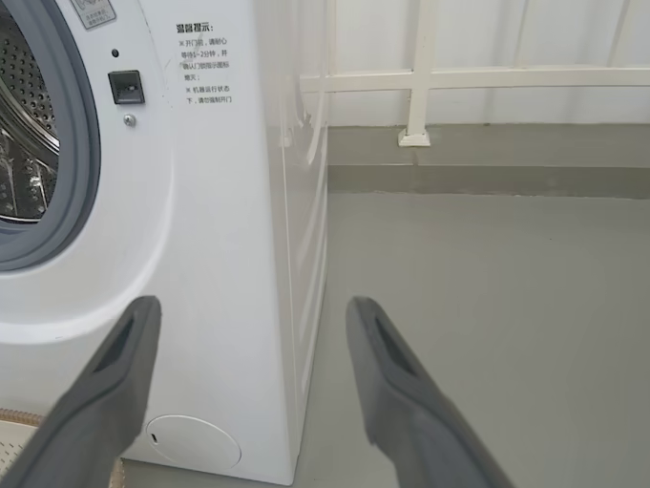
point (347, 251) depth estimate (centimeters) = 93.6
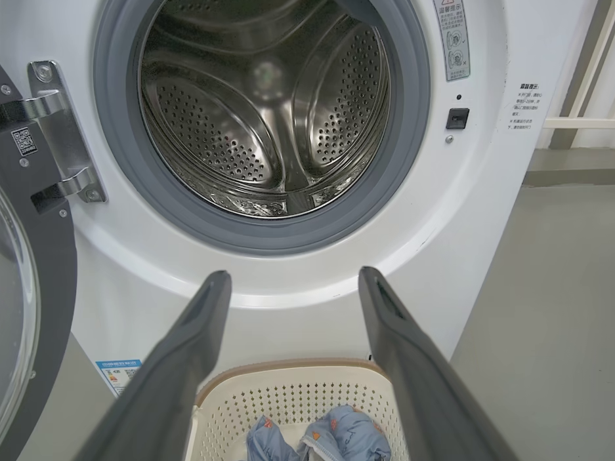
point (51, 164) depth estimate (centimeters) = 27.4
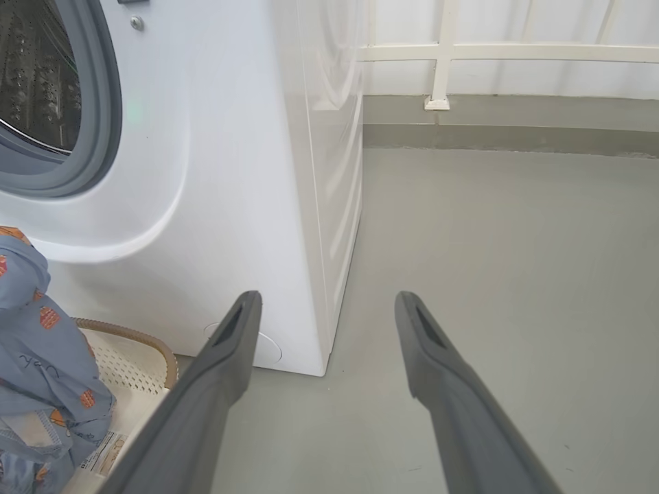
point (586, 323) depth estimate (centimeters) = 51.9
